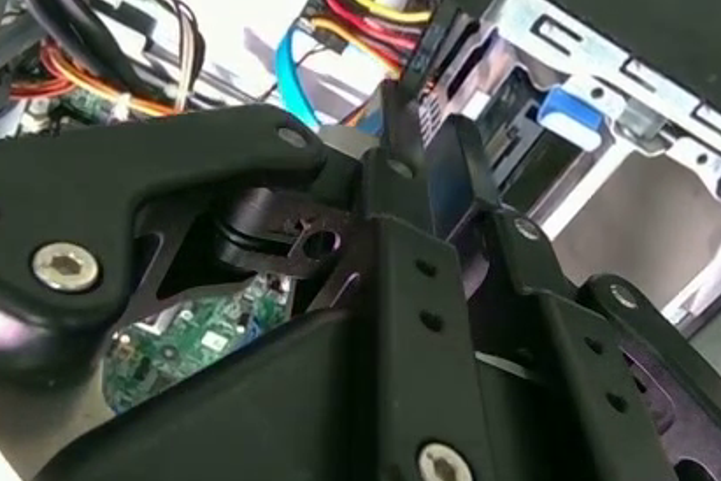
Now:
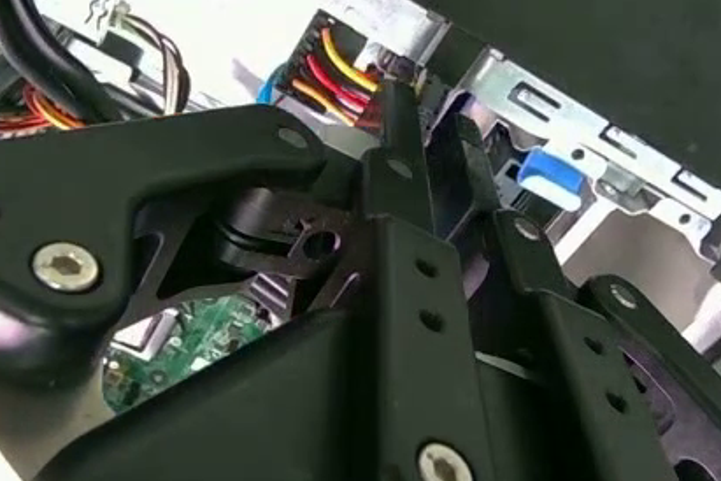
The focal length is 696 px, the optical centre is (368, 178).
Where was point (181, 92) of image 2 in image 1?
[196, 57]
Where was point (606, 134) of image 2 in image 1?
[626, 68]
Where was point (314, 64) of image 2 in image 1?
[334, 1]
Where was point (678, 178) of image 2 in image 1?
[696, 113]
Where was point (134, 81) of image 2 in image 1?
[147, 51]
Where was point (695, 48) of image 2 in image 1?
out of view
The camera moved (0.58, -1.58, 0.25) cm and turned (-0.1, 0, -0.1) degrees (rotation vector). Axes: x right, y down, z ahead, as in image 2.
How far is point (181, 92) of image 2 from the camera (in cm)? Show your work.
Same point in image 1: (196, 57)
Lens distortion: small
With the camera's turn undone = (196, 57) rotated by (0.1, 0, 0.1) degrees = (196, 55)
Shift in y = 55 - 92 = -37 px
Pixels from centre = 55 - 178 = -123 px
Depth = (focal length · move down - pixels from centre · move ahead) / shift = (696 · (-1.58) - (-123) · 0.25) / (-37) = (-1099.68 - (-30.75)) / (-37) = -1068.93 / (-37) = 28.9 cm
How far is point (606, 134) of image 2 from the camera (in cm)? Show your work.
Same point in image 1: (626, 68)
Lens distortion: small
With the camera's turn undone = (626, 68) rotated by (0.1, 0, 0.1) degrees = (626, 67)
Shift in y = 67 - 134 = -67 px
Pixels from centre = 67 - 178 = -111 px
Depth = (focal length · move down - pixels from centre · move ahead) / shift = (696 · (-1.58) - (-111) · 0.25) / (-67) = (-1099.68 - (-27.75)) / (-67) = -1071.93 / (-67) = 16.0 cm
